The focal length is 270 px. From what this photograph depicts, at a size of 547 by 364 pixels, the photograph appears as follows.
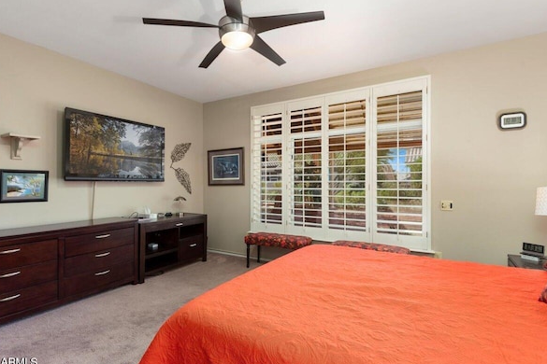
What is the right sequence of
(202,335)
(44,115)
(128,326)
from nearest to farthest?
(202,335) → (128,326) → (44,115)

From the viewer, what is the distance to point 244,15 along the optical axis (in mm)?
2107

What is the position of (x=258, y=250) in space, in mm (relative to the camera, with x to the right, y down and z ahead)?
(-230, 1055, 4073)

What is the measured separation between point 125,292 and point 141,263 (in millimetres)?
374

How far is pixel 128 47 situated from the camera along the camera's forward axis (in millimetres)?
2836

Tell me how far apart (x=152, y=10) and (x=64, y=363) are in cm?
276

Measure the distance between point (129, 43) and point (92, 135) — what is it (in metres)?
1.19

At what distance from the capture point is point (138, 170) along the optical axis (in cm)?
370

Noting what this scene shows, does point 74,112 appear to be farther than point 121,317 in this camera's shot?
Yes

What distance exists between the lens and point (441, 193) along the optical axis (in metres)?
3.04

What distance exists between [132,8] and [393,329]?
9.43 ft

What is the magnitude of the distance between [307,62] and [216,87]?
1534 mm

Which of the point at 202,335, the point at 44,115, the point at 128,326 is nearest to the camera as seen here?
the point at 202,335

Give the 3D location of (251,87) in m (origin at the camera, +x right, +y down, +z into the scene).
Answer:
(-0.33, -1.45, 4.05)

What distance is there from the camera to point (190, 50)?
291 centimetres

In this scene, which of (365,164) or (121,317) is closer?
(121,317)

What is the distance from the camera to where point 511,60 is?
2.75m

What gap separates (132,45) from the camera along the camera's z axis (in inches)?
110

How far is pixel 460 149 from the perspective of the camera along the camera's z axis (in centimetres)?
296

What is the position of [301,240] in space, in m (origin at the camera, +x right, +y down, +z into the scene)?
(0.38, 0.78, 3.56)

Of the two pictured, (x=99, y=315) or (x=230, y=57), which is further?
(x=230, y=57)

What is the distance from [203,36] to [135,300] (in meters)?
2.80

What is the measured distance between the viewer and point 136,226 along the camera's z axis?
127 inches
